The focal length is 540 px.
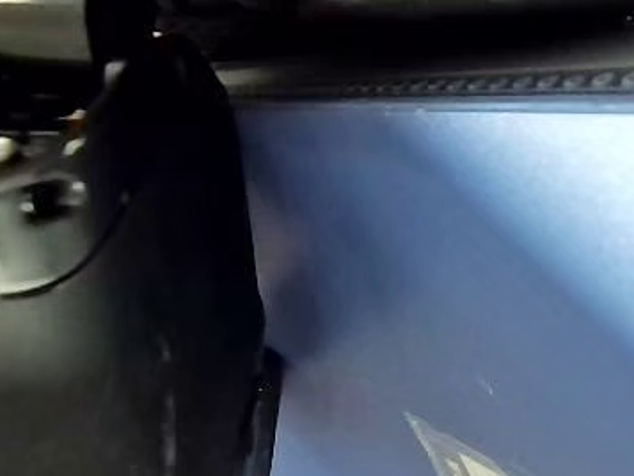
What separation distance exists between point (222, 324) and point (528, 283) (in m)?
0.039

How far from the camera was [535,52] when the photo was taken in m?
0.058

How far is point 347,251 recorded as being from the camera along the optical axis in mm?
75

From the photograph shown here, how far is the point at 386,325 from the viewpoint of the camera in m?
0.079

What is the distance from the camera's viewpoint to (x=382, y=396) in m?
0.087

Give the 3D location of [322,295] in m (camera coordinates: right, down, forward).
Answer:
(0.001, 0.009, 0.083)

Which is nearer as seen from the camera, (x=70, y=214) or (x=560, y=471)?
(x=70, y=214)

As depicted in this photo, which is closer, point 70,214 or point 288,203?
point 70,214

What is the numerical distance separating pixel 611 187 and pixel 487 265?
0.055 feet

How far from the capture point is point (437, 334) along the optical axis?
7.4 cm

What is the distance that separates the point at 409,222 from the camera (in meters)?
0.067

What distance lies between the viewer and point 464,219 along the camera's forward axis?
6.2 centimetres

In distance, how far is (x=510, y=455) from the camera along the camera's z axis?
78 millimetres

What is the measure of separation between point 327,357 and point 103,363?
0.041m

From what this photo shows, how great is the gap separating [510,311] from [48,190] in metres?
0.052

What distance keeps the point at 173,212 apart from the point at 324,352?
4.1 centimetres

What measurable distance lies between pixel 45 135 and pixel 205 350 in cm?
3.3

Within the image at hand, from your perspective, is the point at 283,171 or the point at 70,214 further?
the point at 283,171

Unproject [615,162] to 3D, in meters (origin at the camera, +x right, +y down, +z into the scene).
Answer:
(0.029, -0.007, 0.051)

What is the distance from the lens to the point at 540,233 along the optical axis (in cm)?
5.8

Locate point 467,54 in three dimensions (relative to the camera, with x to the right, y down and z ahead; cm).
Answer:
(1.8, -2.2, 6.3)
